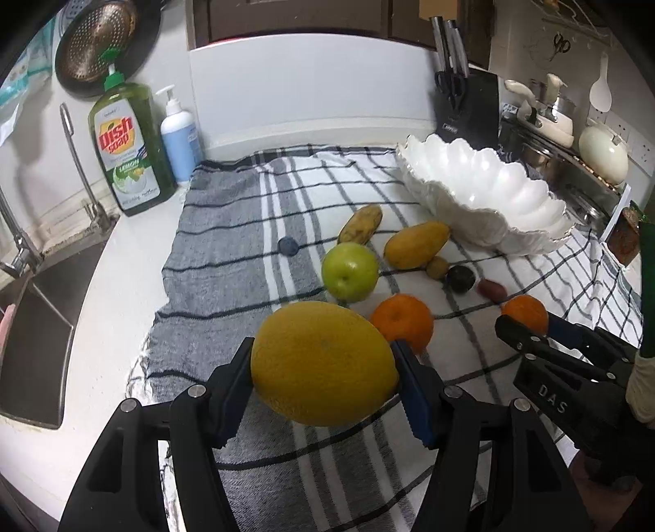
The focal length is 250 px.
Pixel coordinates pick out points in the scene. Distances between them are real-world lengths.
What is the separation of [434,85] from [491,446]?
0.657m

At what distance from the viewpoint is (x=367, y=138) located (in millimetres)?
478

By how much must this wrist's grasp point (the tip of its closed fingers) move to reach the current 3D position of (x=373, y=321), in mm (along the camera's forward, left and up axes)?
(45, -35, 4)

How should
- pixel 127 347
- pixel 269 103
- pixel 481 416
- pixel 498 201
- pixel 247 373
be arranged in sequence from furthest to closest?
1. pixel 269 103
2. pixel 498 201
3. pixel 127 347
4. pixel 247 373
5. pixel 481 416

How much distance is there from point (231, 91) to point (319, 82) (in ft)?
0.543

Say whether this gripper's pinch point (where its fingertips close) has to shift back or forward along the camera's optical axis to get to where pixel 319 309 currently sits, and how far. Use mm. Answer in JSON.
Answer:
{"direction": "back", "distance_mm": 27}

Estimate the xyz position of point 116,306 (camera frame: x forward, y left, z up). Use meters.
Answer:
(0.216, 0.241, -0.032)

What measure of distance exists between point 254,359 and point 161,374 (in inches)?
5.42

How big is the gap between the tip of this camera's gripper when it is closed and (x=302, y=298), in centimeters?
9.7

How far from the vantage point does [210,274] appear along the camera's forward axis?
0.785 feet

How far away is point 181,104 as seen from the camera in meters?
0.320

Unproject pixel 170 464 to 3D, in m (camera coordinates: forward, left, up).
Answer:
(0.118, 0.111, -0.134)

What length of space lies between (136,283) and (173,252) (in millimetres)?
61

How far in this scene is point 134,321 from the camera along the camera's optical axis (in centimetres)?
20.5

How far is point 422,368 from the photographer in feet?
0.290

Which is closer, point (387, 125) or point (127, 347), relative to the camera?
point (127, 347)

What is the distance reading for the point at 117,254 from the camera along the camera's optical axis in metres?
0.273

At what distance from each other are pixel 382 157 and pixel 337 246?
0.326 meters

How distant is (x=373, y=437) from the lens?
14.5 cm

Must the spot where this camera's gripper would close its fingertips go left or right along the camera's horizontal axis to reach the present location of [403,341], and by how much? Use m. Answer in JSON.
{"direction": "right", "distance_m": 0.035}

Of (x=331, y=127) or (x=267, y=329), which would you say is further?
(x=331, y=127)

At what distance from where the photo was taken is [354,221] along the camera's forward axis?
0.257 m

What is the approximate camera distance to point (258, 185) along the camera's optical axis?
360 mm

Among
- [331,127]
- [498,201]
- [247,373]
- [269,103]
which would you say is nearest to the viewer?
[247,373]

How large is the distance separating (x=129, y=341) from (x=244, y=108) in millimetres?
424

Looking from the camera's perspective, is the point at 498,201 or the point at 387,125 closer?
the point at 498,201

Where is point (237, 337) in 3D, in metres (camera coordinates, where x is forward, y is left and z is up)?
(0.196, 0.072, -0.049)
